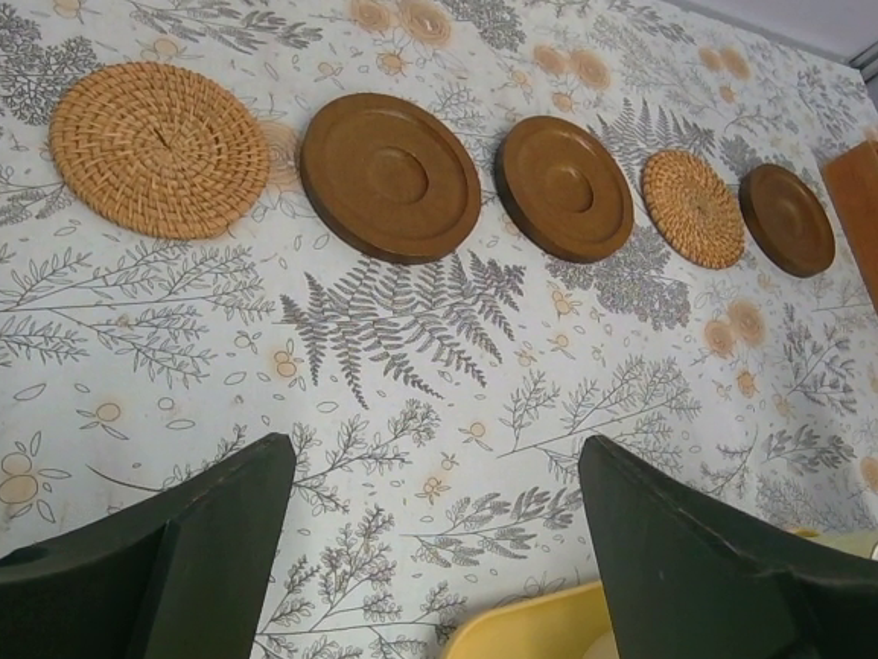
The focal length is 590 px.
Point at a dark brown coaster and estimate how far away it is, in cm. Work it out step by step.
Pixel: (785, 216)
Edges: (755, 168), (819, 273)
Size in pixels = sqrt((819 - 755)^2 + (273 - 168)^2) = 123 px
Real size ≈ 10.8 cm
Depth = focal length * real size / size in pixels = 590 * 10.8 / 123 = 51.8 cm
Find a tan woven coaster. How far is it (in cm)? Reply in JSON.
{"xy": [157, 145], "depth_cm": 28.8}
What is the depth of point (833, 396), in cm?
47.8
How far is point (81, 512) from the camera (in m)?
0.232
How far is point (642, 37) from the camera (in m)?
0.526
